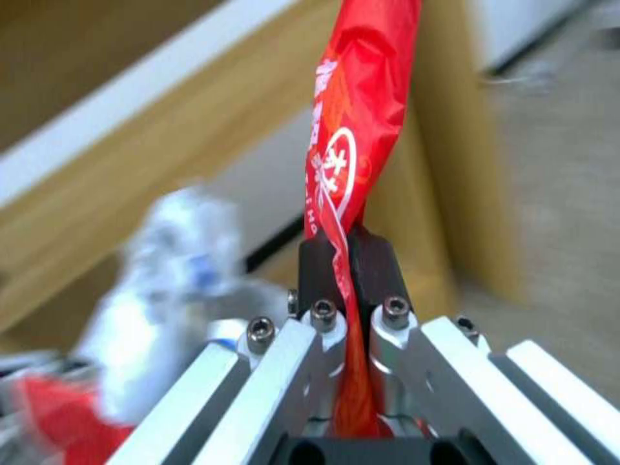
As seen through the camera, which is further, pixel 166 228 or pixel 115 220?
pixel 115 220

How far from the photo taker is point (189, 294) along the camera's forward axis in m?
0.202

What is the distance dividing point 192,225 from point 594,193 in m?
0.803

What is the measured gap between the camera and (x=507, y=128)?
3.224 feet

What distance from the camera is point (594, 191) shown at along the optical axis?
65.5cm

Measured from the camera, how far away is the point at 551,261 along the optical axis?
58.9 centimetres

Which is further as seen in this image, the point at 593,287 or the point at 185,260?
the point at 593,287

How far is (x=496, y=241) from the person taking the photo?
53.2cm

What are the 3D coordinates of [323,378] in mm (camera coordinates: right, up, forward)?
(4, -31, 90)

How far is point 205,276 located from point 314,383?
0.147m

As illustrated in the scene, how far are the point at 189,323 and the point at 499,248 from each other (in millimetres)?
525

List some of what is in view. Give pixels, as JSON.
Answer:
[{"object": "red wrapper", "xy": [352, 123]}]

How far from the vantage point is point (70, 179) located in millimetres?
356

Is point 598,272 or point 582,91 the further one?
point 582,91

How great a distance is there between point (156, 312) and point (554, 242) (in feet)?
2.348

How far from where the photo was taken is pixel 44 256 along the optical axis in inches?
14.35

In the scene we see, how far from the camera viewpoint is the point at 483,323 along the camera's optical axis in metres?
0.569

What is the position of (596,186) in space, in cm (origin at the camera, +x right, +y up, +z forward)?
(60.7, 7.2, 66.2)
